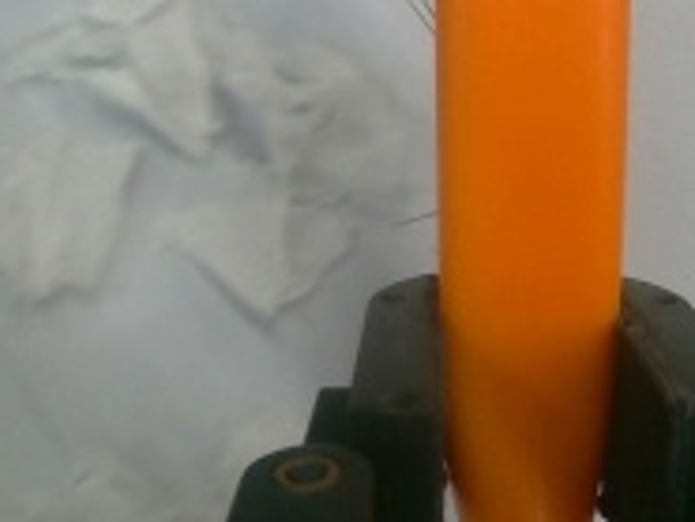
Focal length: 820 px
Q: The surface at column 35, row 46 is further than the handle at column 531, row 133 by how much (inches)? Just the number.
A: 5.9
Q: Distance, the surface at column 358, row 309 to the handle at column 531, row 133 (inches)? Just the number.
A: 5.1
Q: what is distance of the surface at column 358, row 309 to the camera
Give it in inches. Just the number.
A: 8.3
